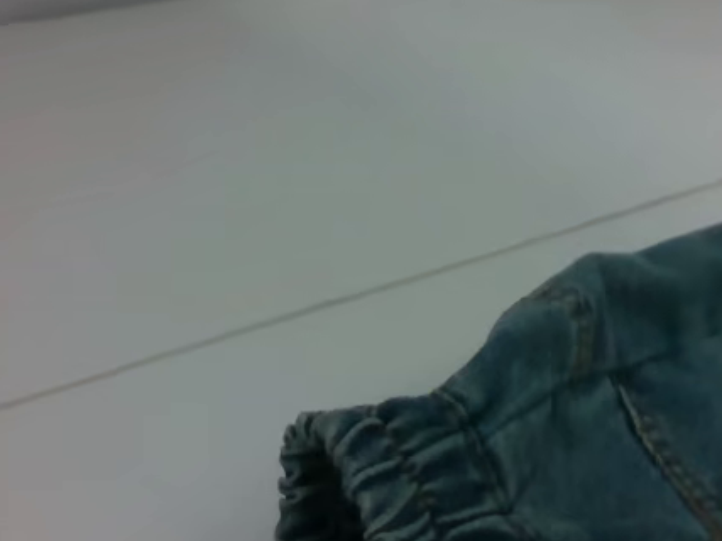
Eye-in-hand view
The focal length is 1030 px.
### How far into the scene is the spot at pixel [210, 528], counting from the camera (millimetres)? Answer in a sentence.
From where the picture was taken, the spot at pixel [210, 528] is about 308 mm away.

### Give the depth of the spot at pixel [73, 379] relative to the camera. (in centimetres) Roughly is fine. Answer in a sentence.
Along the camera's viewing axis, the spot at pixel [73, 379] is 38 cm out.

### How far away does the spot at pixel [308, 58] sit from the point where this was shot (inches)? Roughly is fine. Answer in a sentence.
The camera is separated from the spot at pixel [308, 58] by 30 in.

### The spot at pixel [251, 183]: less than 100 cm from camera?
Yes.

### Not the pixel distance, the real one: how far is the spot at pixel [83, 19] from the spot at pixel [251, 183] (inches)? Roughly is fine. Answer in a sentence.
Between the spot at pixel [83, 19] and the spot at pixel [251, 183], the distance is 16 in.

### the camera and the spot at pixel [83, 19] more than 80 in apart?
No.

